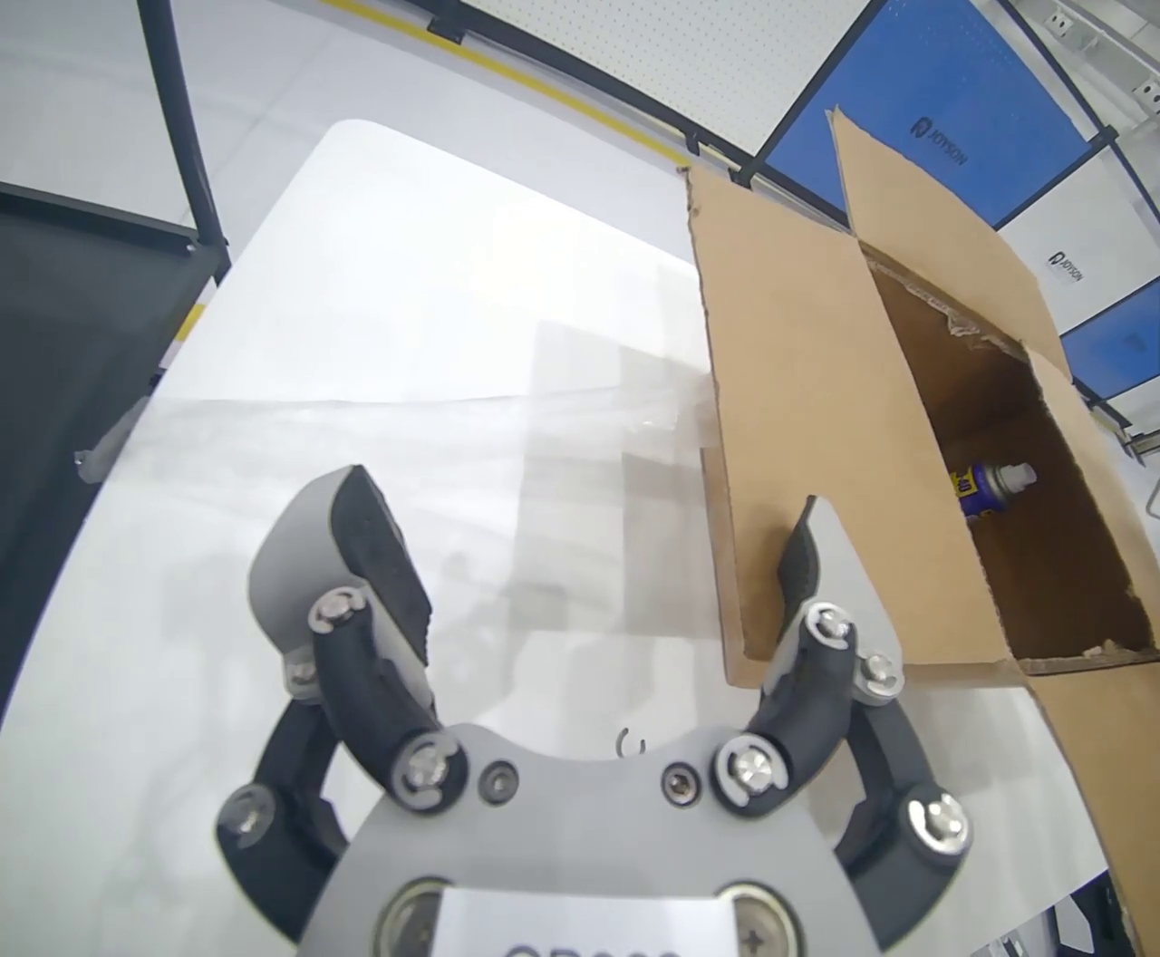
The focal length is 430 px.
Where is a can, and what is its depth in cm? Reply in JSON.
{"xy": [984, 489], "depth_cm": 33.2}
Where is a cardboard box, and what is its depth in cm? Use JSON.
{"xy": [895, 353], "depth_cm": 20.0}
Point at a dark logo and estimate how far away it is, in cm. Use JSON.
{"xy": [924, 128], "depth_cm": 189.5}
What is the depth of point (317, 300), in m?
0.267
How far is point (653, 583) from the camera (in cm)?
28.7
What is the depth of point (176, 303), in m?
0.455
